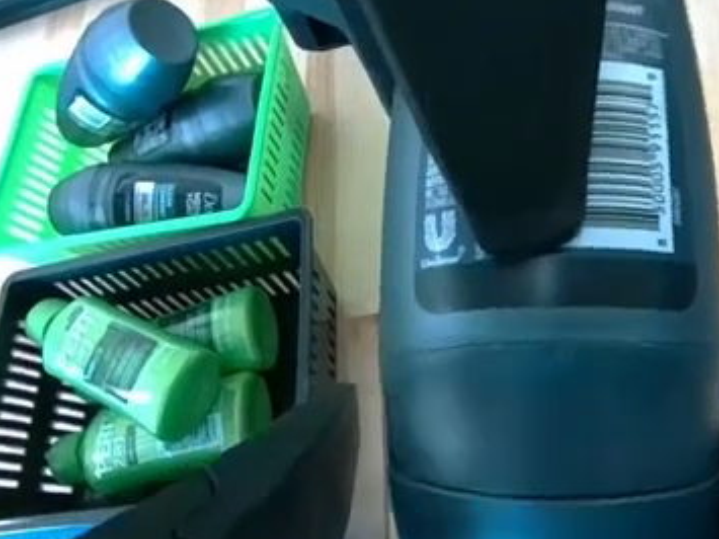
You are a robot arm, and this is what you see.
**Question:** How far apart, point to point, are the surface at (237, 276) and the green basket at (1, 213)? Use inches.
**Answer:** 5.1

**Question:** What depth does the camera see the green basket at (1, 213) at? Use inches.
**Answer:** 13.5

**Question:** Tell me which of the surface at (582, 469) and the surface at (33, 422) sits nearer to the lens.
**Answer:** surface at (582, 469)

**Question:** Report the depth value at the surface at (657, 327). Use inches.
**Answer:** 2.7

**Question:** Need the closer of the surface at (53, 171) and the surface at (154, 396) to the camera.
**Answer:** surface at (154, 396)

**Question:** Say how far the surface at (53, 171) is from the surface at (582, 469). Use inches.
**Answer:** 14.1

**Question:** Find the distance between the surface at (657, 327) and the surface at (33, 422). Use inches.
**Answer:** 11.9

